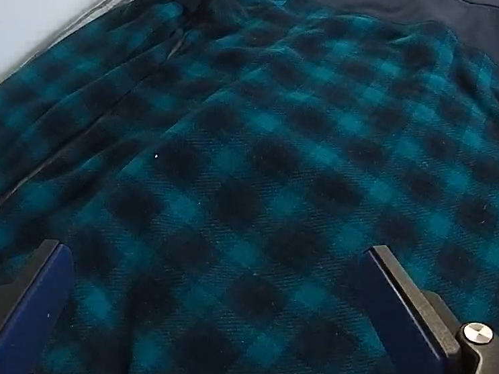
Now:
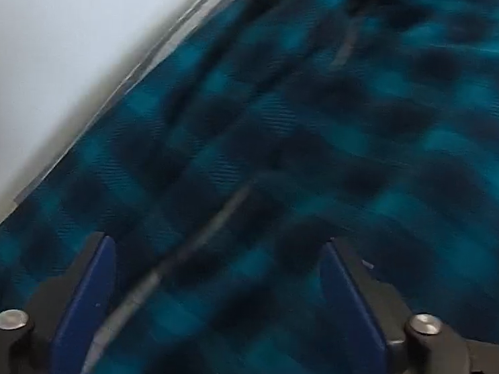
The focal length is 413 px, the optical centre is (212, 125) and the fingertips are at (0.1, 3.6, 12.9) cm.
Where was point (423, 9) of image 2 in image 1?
[233, 26]
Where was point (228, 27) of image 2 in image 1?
[96, 31]
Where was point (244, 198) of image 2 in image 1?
[91, 131]
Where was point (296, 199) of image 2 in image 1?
[124, 132]
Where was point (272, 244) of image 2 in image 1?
[104, 154]
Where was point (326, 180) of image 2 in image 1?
[145, 122]
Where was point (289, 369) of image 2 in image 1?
[105, 218]
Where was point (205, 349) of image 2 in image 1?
[53, 216]
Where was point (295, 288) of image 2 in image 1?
[113, 174]
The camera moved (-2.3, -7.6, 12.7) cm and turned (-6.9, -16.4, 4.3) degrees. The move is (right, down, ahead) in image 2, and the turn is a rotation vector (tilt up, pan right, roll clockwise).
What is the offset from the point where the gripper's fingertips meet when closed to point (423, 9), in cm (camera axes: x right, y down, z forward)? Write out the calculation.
Match in image 1: (233, 26)
Lens distortion: too large to triangulate
Depth ≈ 25.8 cm
Right of the camera ≈ 15.1 cm
Down from the camera ≈ -8.3 cm
From the fingertips = (right, down, depth) − fingertips = (15.1, -8.3, 25.8) − (0.1, 3.6, 12.9) = (15.0, -11.9, 12.9) cm
Between the fingers? no
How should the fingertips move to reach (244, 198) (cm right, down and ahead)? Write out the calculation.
Match in image 1: (91, 131)
Lens distortion: small
Without the rotation = (91, 131) rotated by (6.9, 16.4, -4.3) degrees = (211, 86)
Parallax in y = 86 − 198 = -112 px
Pixels from centre = 86 − 125 = -39 px
Depth = (focal length × move down − pixels from centre × move ahead) / parallax = (413 × (-7.6) − (-39) × 12.7) / (-112) = (-3138.8 − (-495.3)) / (-112) = -2643.5 / (-112) = 23.6 cm
Right of the camera = (x − centre x) × depth / focal length = (244 − 212) × 23.6 / 413 = 1.8 cm
Down from the camera = (y − centre y) × depth / focal length = (198 − 125) × 23.6 / 413 = 4.2 cm
From the fingertips = (right, down, depth) − fingertips = (1.8, 4.2, 23.6) − (0.1, 3.6, 12.9) = (1.7, 0.6, 10.7) cm
Between the fingers? no
